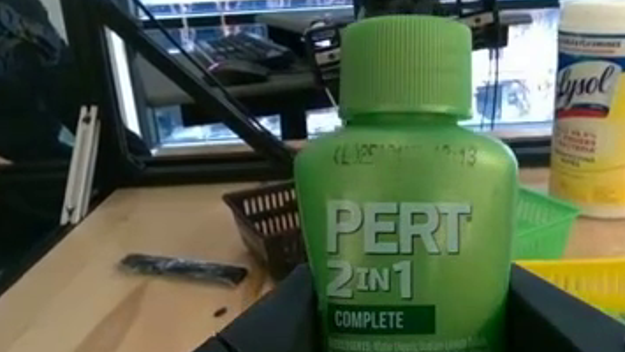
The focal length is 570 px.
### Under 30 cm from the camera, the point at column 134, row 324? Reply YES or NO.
NO

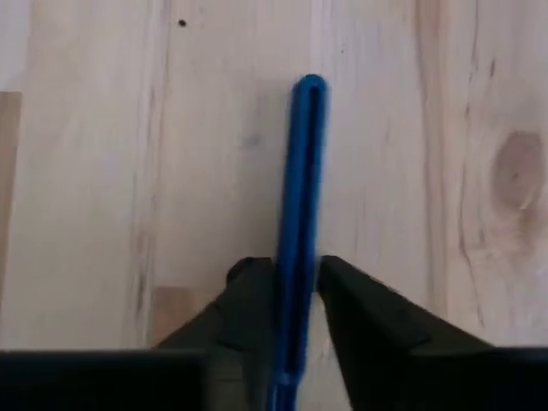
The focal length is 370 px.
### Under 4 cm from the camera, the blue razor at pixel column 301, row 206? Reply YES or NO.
NO

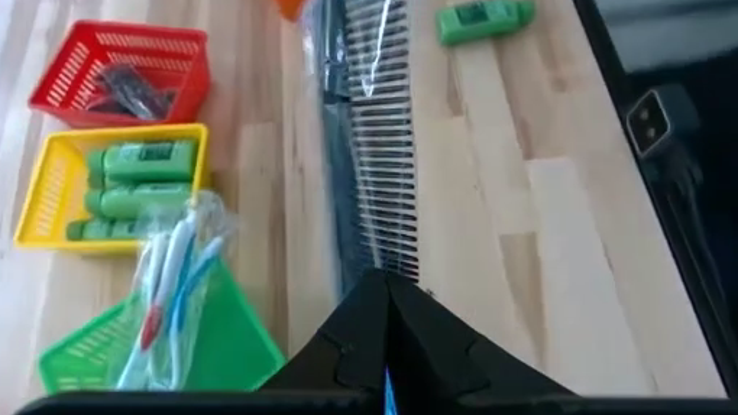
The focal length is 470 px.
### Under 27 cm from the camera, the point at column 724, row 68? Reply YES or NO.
NO

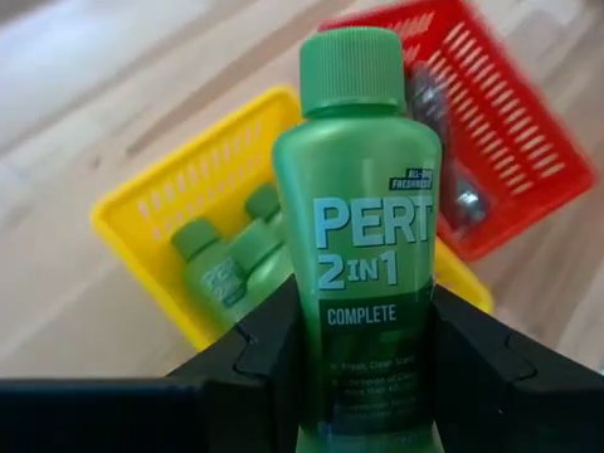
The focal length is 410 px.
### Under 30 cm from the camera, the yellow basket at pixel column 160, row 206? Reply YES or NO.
YES

